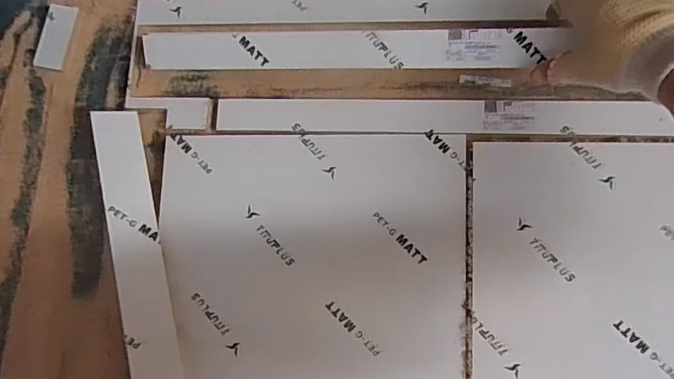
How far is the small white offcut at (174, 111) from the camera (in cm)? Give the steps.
Opposite edges: (125, 107), (211, 110)
Actual span ≈ 10.5 cm
Span in pixels = sqrt((211 - 125)^2 + (110 - 107)^2) = 86 px
Focal length ≈ 470 px
Distance = focal length * actual span / span in pixels = 470 * 10.5 / 86 = 57.4 cm
